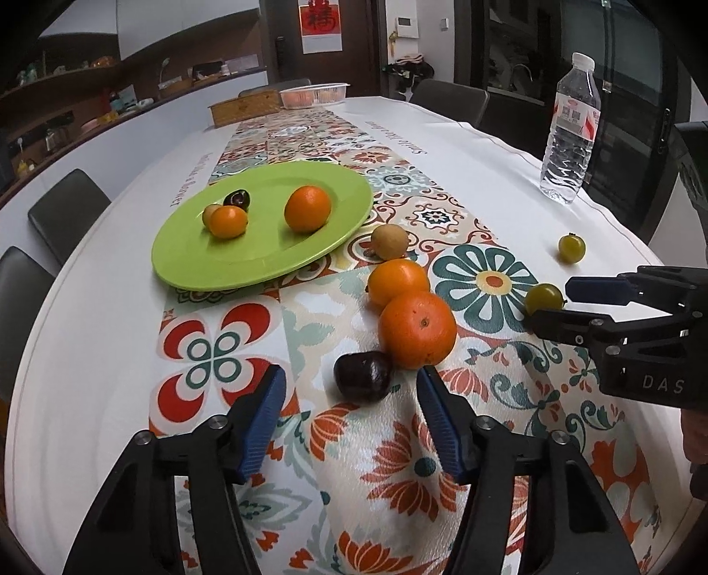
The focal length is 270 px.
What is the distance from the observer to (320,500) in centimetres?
9.9

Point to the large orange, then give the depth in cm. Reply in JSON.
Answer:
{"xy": [417, 329], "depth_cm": 12.3}

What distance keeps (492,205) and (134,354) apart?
1.201ft

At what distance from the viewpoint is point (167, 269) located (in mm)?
184

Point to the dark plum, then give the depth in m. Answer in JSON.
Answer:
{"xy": [363, 375], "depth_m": 0.120}

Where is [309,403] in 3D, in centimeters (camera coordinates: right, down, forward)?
(-2.2, 5.3, 13.2)

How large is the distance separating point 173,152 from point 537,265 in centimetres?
92.9

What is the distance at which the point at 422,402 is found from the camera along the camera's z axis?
0.354 feet

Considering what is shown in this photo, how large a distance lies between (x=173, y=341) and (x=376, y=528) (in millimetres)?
170

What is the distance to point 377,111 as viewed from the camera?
0.649m

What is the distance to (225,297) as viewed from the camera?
0.185 meters

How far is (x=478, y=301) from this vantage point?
169 millimetres

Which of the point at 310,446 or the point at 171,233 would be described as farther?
the point at 171,233

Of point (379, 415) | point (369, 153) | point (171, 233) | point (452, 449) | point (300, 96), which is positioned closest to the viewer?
point (452, 449)

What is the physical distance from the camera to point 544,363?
0.439 ft

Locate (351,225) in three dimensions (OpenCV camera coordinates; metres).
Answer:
(0.000, -0.056, 0.198)

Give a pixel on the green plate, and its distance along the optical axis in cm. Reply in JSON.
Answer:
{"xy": [186, 266], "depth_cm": 19.1}

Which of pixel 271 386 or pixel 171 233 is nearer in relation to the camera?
pixel 271 386

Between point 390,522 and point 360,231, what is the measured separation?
0.209 m

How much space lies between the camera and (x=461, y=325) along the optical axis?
0.520 ft
